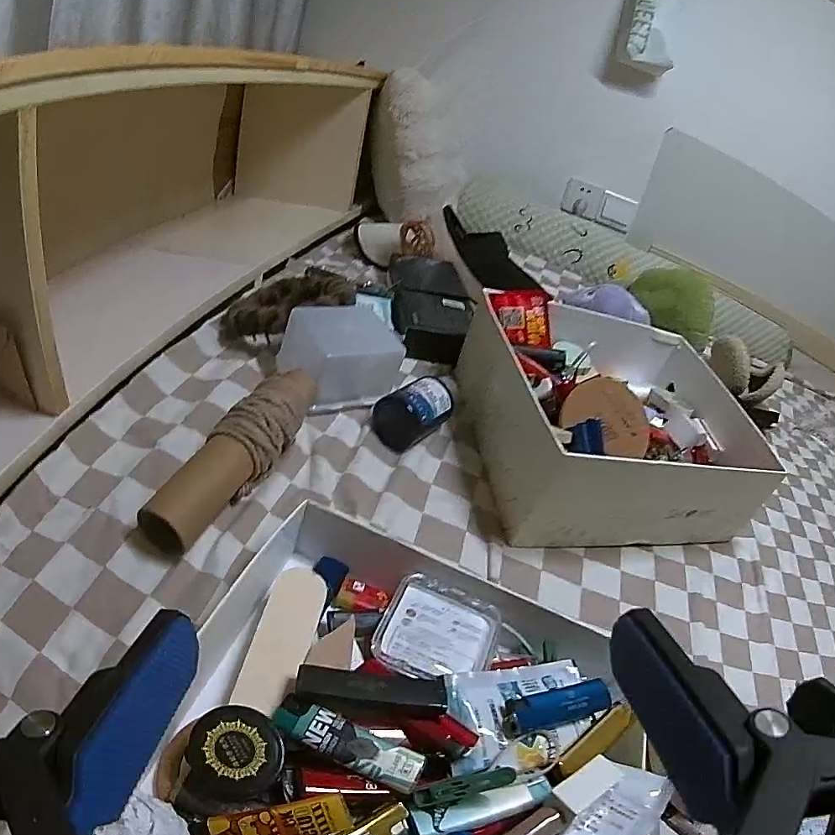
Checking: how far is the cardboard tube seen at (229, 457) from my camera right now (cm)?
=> 35.6 centimeters.
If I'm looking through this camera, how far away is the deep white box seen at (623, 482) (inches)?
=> 15.6 inches.
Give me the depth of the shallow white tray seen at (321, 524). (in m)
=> 0.347 meters.
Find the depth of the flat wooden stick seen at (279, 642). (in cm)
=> 28.1 centimeters.
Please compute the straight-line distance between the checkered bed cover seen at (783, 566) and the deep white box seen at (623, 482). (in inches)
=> 12.1 inches.
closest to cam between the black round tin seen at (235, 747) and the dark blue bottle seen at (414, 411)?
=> The black round tin.
